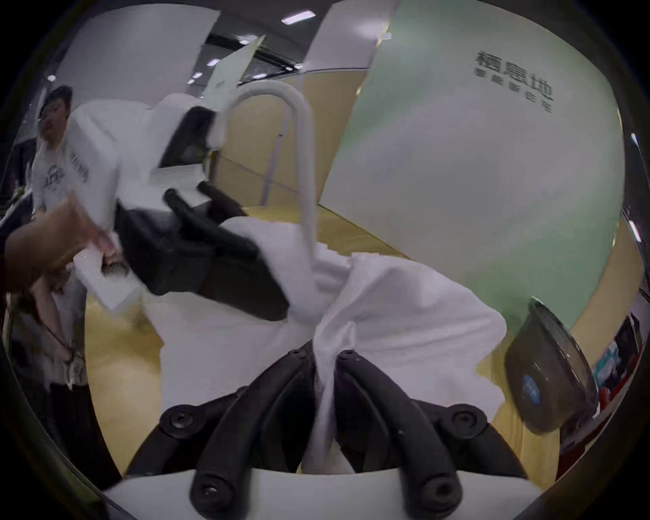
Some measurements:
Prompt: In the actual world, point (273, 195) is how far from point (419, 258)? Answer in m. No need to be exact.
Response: About 0.81 m.

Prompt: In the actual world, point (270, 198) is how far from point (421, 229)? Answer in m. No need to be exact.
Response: About 0.81 m.

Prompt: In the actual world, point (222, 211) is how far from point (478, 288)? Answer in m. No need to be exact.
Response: About 0.68 m.

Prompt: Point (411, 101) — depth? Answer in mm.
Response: It's roughly 473 mm from the lens.

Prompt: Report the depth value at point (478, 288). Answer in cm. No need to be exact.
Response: That's 49 cm.

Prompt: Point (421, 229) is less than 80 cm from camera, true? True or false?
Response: true

